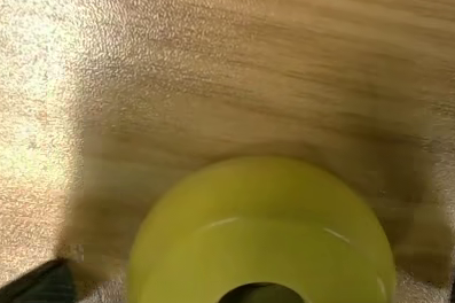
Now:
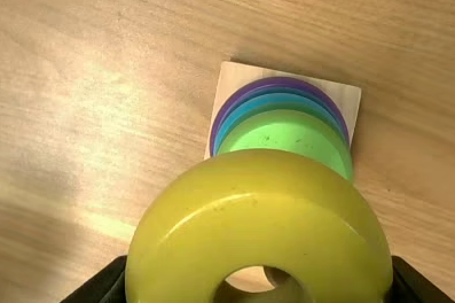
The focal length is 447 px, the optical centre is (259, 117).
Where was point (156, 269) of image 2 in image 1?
moved
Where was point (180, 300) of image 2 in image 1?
moved
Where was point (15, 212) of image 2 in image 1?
out of view
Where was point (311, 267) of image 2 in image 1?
moved
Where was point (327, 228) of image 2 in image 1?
moved
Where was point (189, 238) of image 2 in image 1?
moved
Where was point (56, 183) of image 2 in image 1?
out of view
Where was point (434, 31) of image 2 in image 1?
out of view
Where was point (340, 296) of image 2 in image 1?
moved
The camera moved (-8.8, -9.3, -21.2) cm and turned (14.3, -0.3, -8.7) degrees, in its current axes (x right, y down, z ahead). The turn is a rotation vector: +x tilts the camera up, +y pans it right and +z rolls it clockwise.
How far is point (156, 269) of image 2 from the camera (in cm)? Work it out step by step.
Match in image 1: it moved, so can't triangulate
Depth by eye: about 7.4 cm
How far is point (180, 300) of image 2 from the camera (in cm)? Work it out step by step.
Match in image 1: it moved, so can't triangulate
Depth by eye: about 7.6 cm
